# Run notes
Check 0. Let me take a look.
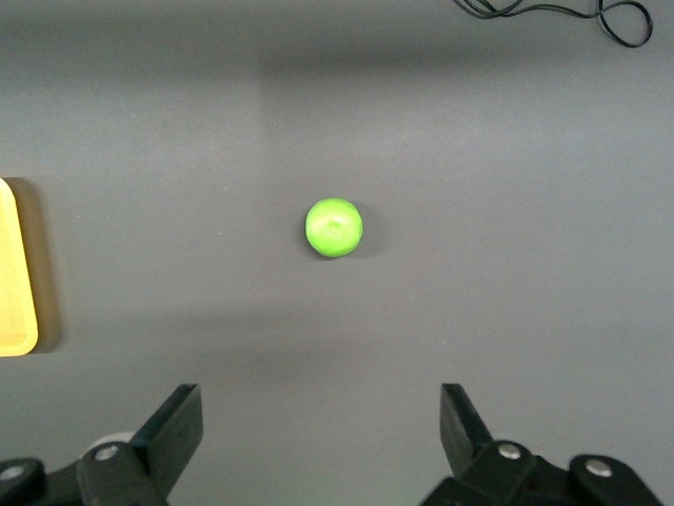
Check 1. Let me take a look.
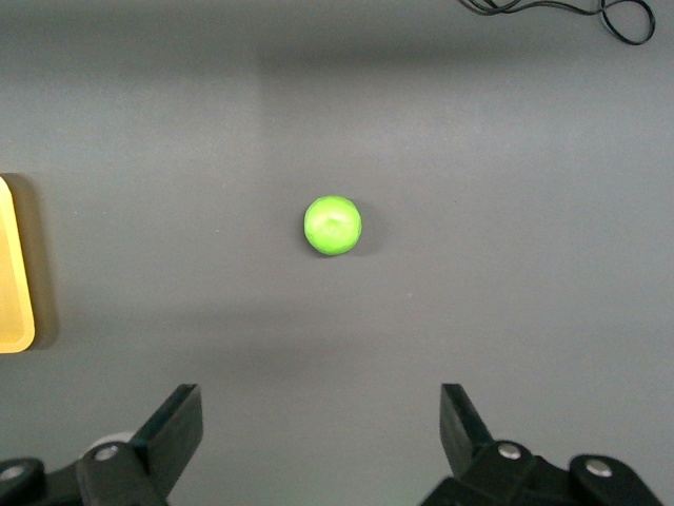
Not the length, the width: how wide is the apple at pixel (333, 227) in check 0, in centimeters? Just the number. 7.5
